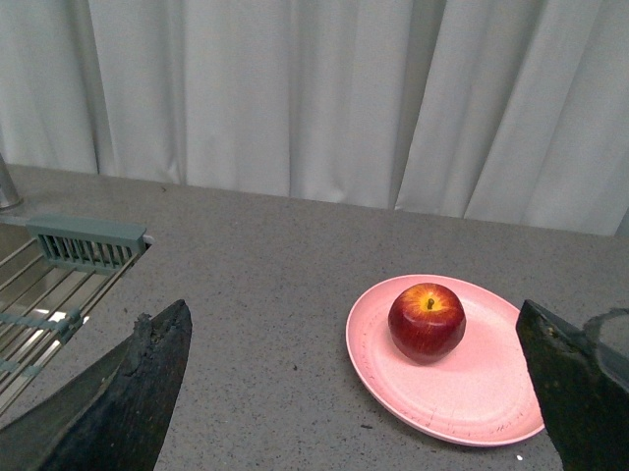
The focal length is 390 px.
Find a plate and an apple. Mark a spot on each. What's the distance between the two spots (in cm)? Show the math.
Plate: at (473, 397), depth ≈ 39.8 cm
Apple: at (427, 314), depth ≈ 40.1 cm
Difference in the image plane ≈ 9.7 cm
Depth difference = 40.1 - 39.8 = 0.3 cm
Straight-line distance = √(difference in the image plane² + depth difference²) = √(9.7² + 0.3²) = 9.7 cm
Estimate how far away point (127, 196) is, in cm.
74.5
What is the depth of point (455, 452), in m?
0.353
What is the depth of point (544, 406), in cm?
8.9
